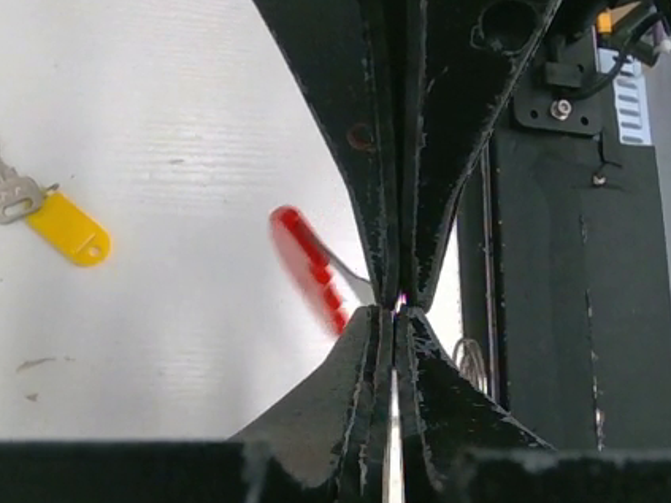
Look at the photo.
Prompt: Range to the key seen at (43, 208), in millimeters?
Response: The depth is 370 mm.

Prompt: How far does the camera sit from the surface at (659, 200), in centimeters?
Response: Depth: 46.7 cm.

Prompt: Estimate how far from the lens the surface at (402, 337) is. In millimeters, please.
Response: 121 mm, roughly.

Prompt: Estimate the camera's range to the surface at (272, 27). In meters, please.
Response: It's roughly 0.098 m from the lens.

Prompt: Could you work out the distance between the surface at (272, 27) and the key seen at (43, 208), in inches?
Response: Best guess: 12.1 in.

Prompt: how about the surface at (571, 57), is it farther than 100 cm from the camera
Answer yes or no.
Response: no

